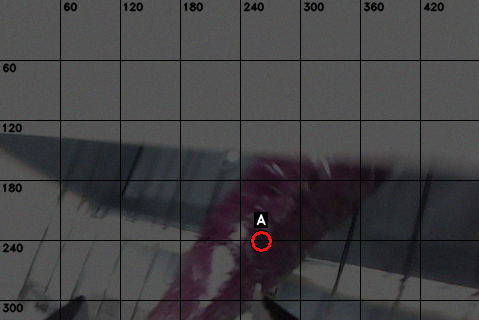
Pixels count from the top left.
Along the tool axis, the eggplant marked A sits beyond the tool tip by 4cm.
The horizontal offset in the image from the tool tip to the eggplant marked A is 3cm to the right.
